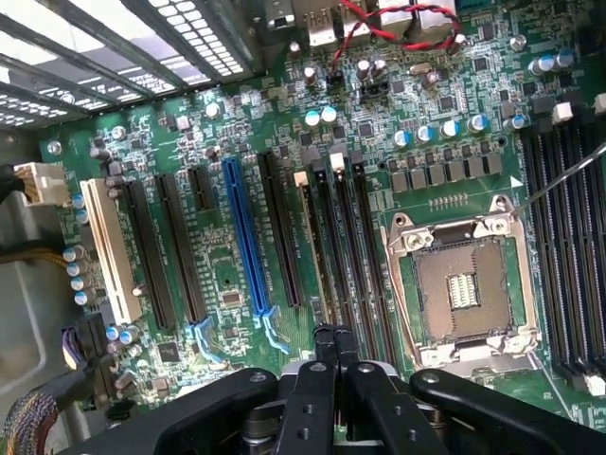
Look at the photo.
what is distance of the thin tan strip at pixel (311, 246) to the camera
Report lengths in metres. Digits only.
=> 0.215
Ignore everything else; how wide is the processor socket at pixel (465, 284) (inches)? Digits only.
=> 3.0
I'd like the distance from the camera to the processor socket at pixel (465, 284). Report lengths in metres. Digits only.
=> 0.214
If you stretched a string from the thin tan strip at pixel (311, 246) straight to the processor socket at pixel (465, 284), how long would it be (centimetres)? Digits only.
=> 9.1
